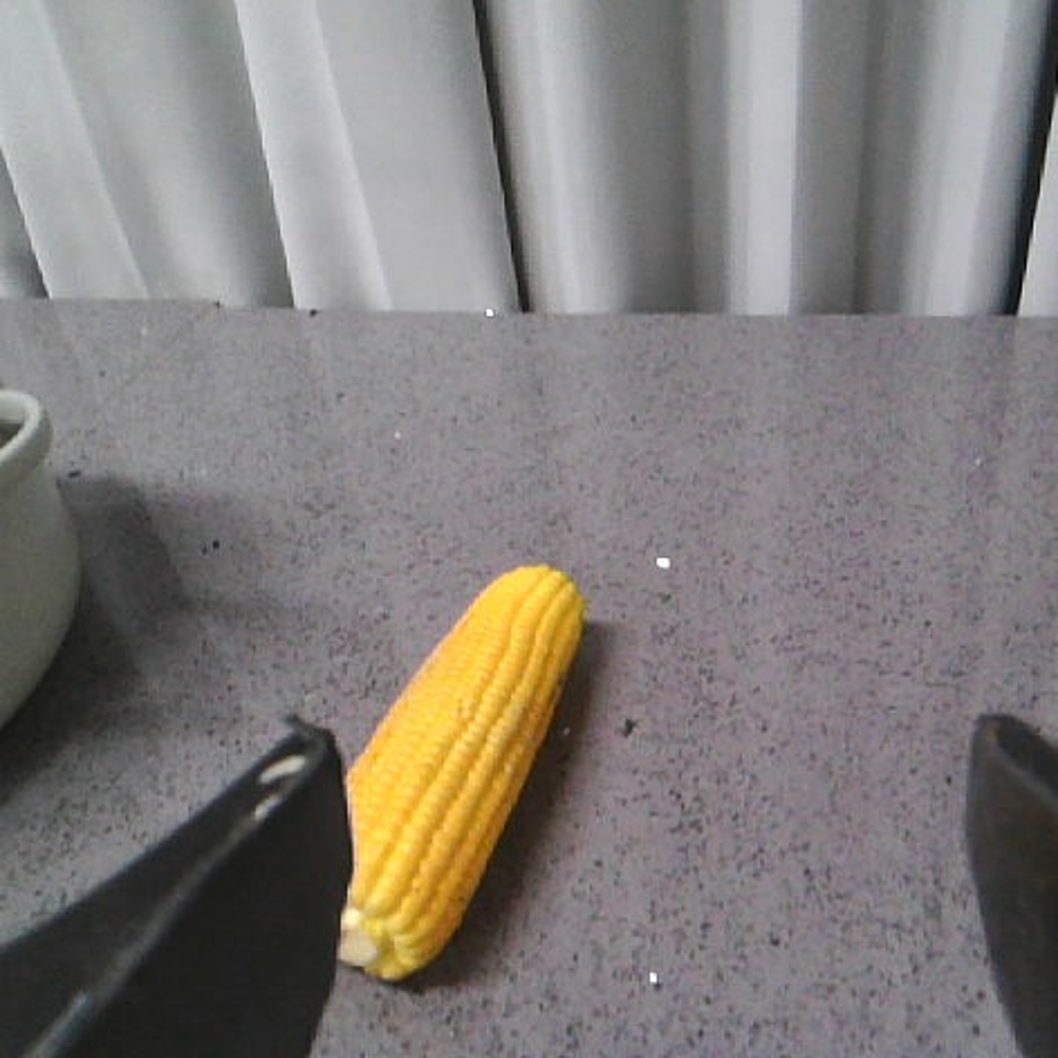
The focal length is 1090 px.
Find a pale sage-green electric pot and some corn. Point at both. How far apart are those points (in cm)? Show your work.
Pale sage-green electric pot: at (1, 530), depth ≈ 38.0 cm
Corn: at (438, 776), depth ≈ 32.3 cm
Offset across the image ≈ 17.6 cm
Depth offset = 38.0 - 32.3 = 5.7 cm
Distance = √(offset across the image² + depth offset²) = √(17.6² + 5.7²) = 18.5 cm
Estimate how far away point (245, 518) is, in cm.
51.8
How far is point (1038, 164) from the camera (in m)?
0.629
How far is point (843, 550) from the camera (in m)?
0.476
